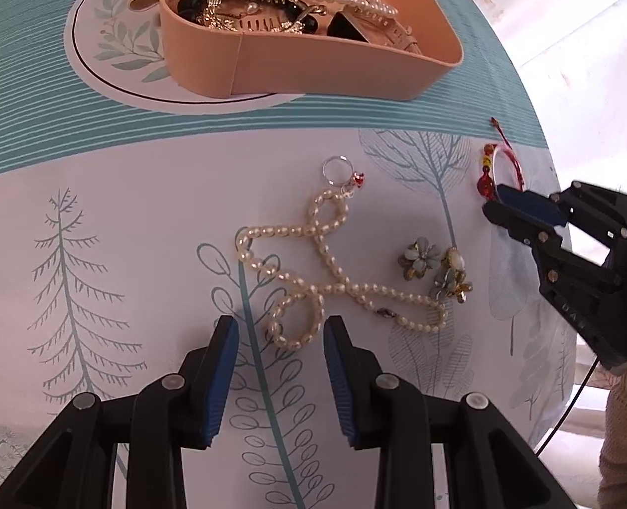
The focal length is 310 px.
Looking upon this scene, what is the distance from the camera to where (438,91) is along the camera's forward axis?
0.21 meters

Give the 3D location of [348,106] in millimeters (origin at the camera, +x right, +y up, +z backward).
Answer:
(23, 89, -171)

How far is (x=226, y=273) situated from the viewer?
13.4 centimetres

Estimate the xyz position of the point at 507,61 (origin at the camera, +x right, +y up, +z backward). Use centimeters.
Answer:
(25.4, 23.6, -27.4)

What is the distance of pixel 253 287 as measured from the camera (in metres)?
0.14

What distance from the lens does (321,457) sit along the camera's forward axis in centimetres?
13.7

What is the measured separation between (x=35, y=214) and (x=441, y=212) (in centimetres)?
23.1

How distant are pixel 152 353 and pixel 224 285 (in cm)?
4.5

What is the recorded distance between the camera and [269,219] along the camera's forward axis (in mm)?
145

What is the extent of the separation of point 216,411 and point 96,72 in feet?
0.59

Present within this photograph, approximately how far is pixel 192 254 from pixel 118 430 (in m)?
0.08

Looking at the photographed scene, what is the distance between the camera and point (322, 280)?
150 millimetres

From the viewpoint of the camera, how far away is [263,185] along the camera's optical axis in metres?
0.15

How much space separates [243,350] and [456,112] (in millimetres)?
229

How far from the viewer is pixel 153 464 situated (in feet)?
0.15

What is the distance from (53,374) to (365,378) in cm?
13.5

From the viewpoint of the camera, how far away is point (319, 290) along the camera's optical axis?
14.9 centimetres

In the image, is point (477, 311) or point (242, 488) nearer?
point (242, 488)

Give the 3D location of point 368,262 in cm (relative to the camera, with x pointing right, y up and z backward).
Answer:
(2.9, -0.5, -16.1)

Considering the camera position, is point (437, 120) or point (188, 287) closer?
point (188, 287)
